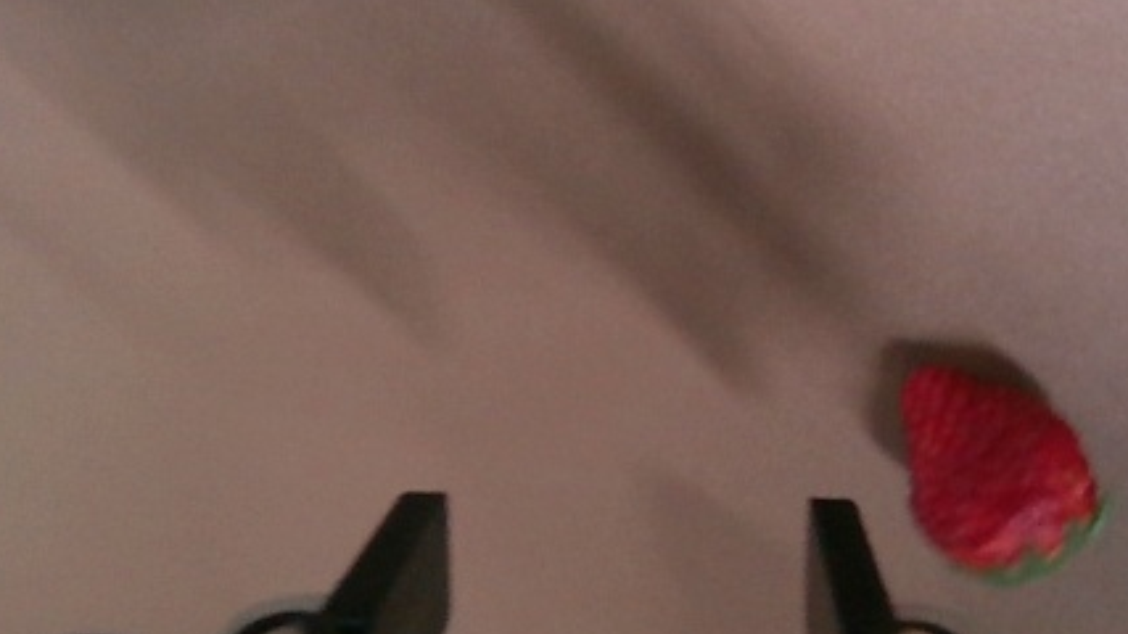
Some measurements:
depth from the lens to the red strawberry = 6.5in
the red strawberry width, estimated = 1.1in
